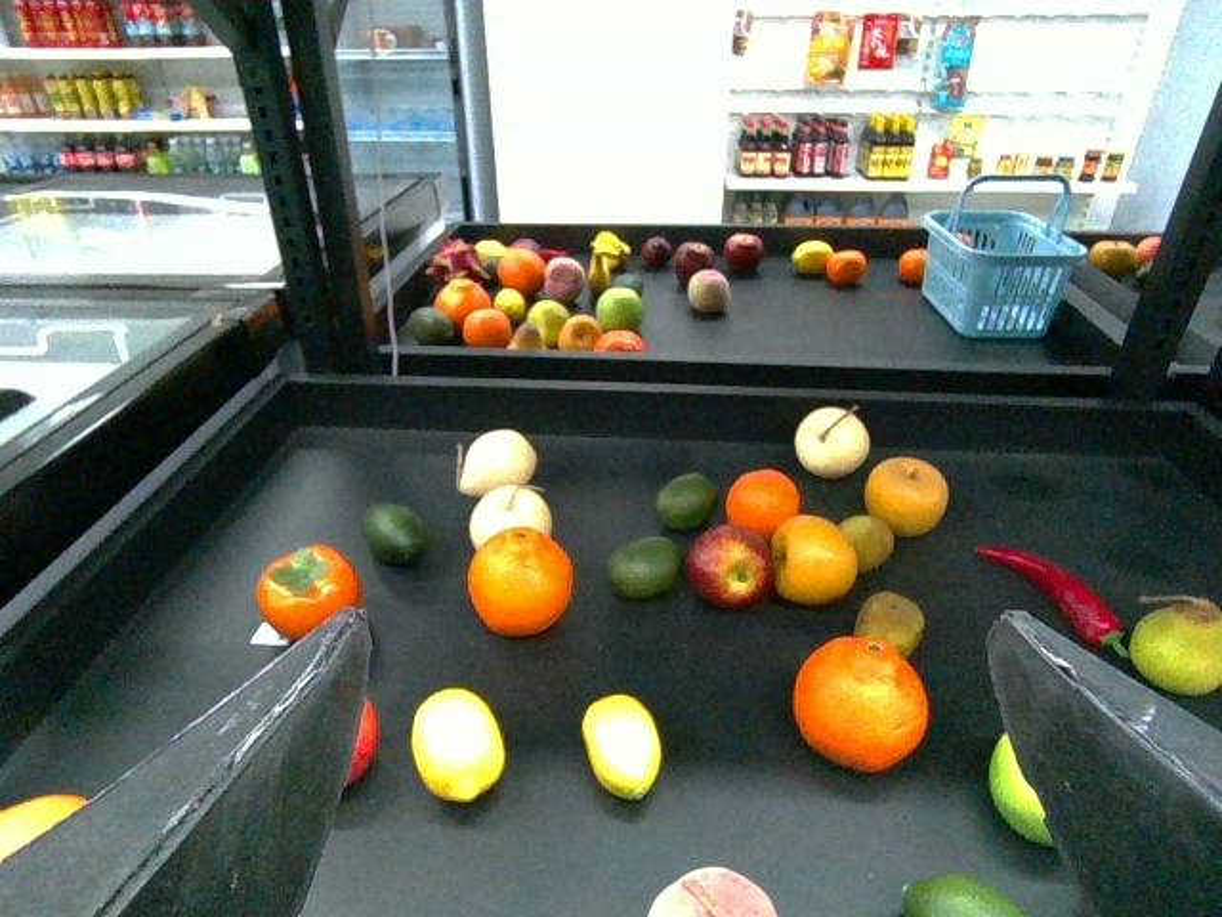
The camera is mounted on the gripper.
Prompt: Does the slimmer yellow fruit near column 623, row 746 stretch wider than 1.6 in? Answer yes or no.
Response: Yes.

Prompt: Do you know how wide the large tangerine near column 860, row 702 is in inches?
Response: 3.9 in.

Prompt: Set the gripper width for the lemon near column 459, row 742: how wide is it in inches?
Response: 2.5 in.

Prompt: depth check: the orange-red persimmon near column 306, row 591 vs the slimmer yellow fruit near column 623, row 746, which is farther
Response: The orange-red persimmon.

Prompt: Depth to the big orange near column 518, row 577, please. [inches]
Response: 26.4 in.

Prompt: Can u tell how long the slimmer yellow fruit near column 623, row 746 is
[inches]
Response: 3.1 in.

